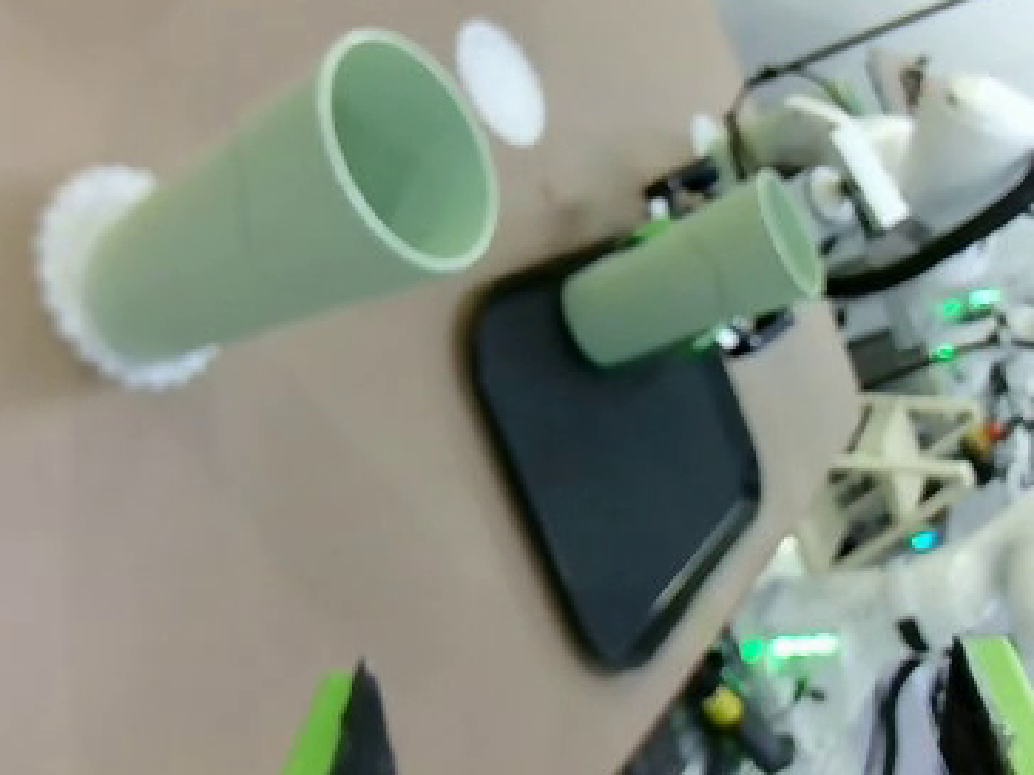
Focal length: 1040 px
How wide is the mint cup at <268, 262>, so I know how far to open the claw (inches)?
2.8 in.
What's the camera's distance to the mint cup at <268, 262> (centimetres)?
33.9 cm.
